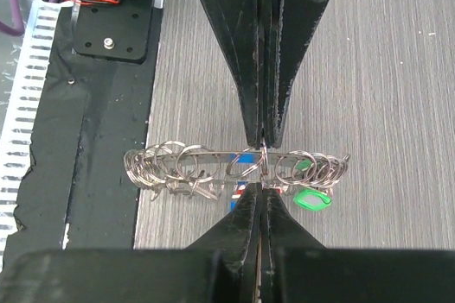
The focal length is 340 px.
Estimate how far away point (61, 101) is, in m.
0.327
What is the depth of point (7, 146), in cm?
30.9
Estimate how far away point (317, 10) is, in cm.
10.3
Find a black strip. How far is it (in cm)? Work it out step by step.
Position in the image: (91, 118)
Edges: (34, 131), (142, 145)
Apparent size = √((142 - 34)² + (145 - 131)²) = 109 px
Real size ≈ 10.0 cm
Depth = focal length × real size / apparent size = 340 × 10.0 / 109 = 31.2 cm
